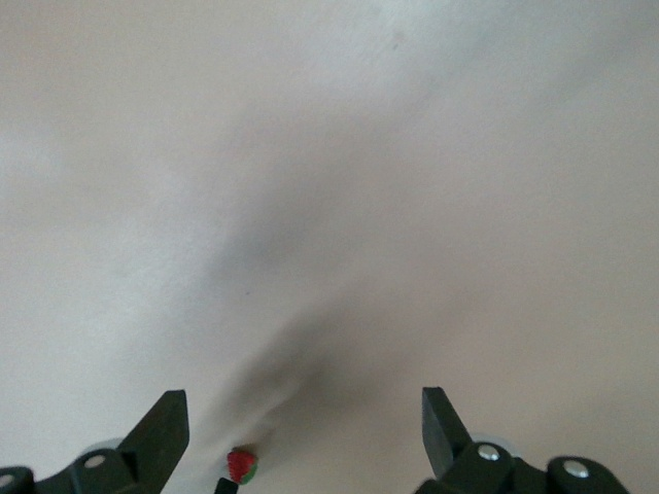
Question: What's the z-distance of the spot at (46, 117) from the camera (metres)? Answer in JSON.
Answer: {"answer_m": 0.324}

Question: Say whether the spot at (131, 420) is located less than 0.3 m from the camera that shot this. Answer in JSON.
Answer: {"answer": false}

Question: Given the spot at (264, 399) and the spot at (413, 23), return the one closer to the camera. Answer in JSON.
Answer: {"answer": "spot at (413, 23)"}

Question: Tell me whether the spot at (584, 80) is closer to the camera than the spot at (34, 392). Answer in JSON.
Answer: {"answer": true}

